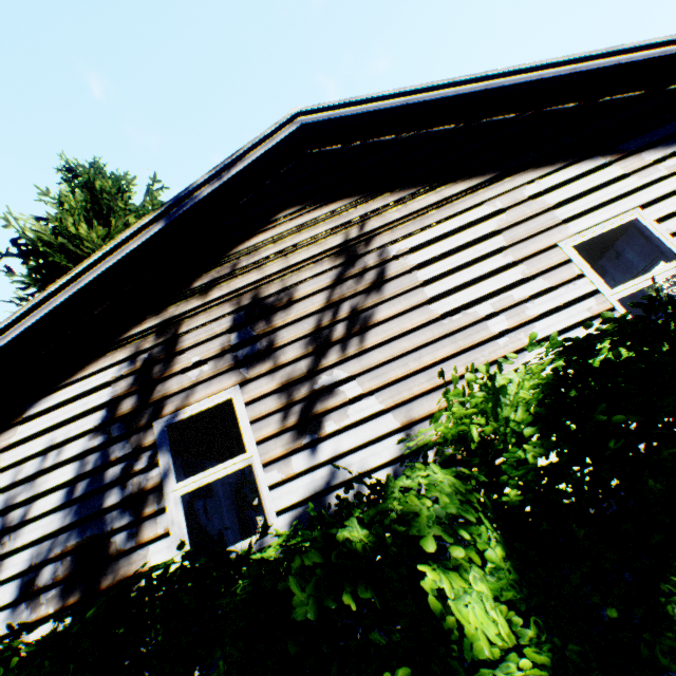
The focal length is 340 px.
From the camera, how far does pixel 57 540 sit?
11.3 ft

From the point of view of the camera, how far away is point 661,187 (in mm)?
3967

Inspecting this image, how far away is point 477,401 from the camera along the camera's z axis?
69.9 inches

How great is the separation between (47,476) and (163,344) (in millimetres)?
1853

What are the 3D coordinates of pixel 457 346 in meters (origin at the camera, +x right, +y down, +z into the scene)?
(1.28, 0.10, 3.60)

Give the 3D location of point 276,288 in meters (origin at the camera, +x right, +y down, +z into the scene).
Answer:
(-0.78, -0.62, 4.25)

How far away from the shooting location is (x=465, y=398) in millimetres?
1773

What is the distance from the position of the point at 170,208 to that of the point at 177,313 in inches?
52.5

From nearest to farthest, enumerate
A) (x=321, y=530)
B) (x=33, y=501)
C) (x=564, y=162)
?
(x=321, y=530) < (x=33, y=501) < (x=564, y=162)

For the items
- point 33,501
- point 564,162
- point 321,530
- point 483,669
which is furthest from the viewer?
point 564,162

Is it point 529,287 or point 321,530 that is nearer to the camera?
point 321,530

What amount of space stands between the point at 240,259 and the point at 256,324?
105 centimetres

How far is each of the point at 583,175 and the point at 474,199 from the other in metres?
1.33

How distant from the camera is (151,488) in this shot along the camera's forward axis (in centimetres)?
352

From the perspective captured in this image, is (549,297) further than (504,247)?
No

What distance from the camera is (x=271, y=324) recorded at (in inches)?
160

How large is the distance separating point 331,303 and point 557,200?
9.95ft

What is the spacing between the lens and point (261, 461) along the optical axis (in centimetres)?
345

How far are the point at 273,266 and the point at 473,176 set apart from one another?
9.50 feet

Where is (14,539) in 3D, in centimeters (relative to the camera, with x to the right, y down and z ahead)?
(-338, 210, 353)

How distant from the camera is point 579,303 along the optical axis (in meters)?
3.58

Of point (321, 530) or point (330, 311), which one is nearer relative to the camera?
point (321, 530)

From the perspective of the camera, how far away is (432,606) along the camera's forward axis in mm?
1018
